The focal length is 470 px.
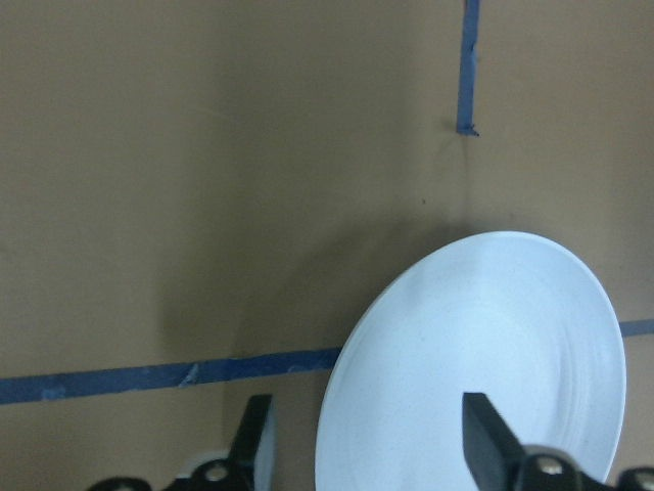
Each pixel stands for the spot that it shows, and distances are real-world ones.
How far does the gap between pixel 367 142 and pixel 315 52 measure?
0.046 meters

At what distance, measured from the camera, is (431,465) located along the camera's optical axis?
0.844ft

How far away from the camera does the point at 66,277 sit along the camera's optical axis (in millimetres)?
180

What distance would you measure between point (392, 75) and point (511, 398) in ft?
0.632

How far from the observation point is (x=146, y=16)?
18.2 centimetres

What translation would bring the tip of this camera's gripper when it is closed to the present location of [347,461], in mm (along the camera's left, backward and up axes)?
(4, -69, -46)

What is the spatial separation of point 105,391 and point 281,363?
0.074m

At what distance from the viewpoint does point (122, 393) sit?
7.55 inches

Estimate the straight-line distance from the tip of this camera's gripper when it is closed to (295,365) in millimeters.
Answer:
68

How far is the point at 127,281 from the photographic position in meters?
0.189

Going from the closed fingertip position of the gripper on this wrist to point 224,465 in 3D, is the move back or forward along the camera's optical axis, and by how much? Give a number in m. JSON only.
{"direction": "back", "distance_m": 0.051}

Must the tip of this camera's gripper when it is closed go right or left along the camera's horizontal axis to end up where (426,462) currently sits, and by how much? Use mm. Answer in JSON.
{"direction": "right", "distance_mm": 40}

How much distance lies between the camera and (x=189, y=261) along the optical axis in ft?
0.648

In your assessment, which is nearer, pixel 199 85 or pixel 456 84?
pixel 199 85

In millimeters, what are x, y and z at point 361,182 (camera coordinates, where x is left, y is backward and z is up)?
(-15, -226, 31)

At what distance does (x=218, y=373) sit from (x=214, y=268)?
0.046m

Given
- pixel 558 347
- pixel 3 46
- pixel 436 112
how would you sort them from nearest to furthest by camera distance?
pixel 3 46 → pixel 436 112 → pixel 558 347

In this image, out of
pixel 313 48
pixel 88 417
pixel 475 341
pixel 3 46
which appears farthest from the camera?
pixel 475 341

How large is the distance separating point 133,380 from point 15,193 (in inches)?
3.29

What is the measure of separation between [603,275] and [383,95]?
0.612 ft

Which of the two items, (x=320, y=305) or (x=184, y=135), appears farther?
(x=320, y=305)

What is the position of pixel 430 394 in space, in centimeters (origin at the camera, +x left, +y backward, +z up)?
(-5.3, -25.0, -7.8)

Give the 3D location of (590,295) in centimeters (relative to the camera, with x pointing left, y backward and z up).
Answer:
(-14.8, -26.9, -2.7)

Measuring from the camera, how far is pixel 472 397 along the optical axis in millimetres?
148

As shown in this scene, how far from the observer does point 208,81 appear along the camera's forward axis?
0.635ft

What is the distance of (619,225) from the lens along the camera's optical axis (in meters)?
0.300

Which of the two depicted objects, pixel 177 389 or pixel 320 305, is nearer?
pixel 177 389
